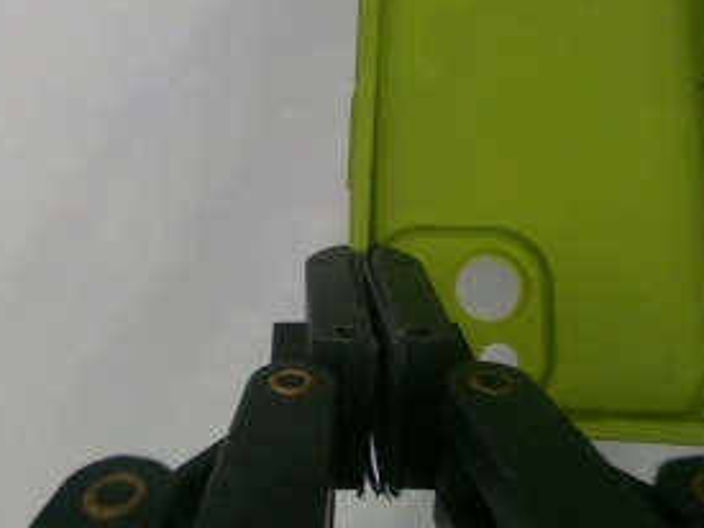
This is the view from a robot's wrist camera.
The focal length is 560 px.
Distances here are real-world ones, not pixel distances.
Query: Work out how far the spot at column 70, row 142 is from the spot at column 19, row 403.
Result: Close to 10.8 centimeters.
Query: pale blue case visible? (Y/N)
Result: N.
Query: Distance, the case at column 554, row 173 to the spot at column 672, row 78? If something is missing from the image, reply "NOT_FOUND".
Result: It's about 3.0 centimeters.
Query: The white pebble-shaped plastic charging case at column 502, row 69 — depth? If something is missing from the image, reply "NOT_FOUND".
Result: NOT_FOUND
